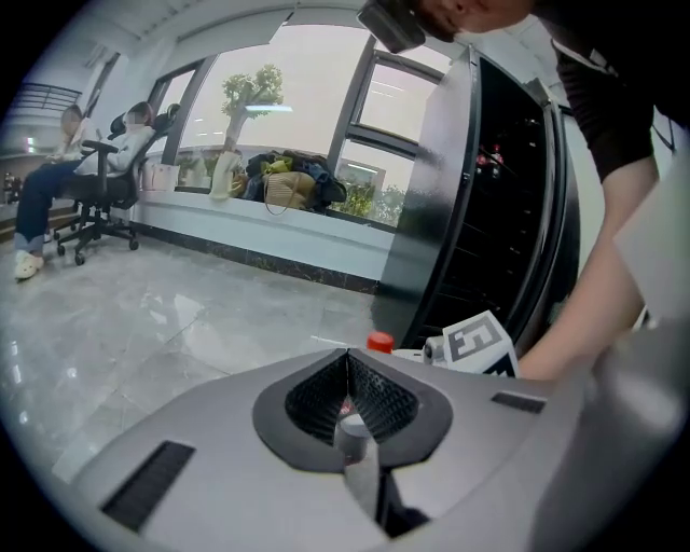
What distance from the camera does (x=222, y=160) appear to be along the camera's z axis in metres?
0.674

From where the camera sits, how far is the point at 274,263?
88.3cm

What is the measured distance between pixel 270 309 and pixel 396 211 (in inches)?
40.13

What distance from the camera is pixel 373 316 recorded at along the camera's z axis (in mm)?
724

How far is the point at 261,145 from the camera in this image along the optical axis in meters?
0.938

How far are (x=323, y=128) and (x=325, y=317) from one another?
47.83 inches

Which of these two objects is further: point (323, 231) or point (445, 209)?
point (323, 231)

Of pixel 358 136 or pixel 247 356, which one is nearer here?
pixel 247 356

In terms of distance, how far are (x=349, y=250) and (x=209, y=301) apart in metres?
0.681

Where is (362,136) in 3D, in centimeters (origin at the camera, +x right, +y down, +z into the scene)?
(12.5, -93.8, 91.3)

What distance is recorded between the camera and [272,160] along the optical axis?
818 millimetres

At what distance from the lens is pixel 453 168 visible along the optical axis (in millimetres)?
357

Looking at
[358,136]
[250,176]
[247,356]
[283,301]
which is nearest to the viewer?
[247,356]

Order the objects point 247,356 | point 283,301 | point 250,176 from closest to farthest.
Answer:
point 247,356, point 283,301, point 250,176

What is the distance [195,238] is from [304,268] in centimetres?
76.6

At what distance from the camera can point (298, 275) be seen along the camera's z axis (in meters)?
0.906

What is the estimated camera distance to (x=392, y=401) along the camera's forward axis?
0.201 feet

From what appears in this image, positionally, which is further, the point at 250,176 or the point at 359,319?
the point at 250,176

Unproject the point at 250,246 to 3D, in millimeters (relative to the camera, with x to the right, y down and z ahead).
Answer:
(-532, -158, 848)

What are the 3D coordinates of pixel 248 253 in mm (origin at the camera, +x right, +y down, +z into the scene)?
(-555, -117, 863)

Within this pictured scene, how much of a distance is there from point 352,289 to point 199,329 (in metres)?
0.735

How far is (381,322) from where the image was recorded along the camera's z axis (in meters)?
0.680

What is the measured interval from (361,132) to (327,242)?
82.6 cm
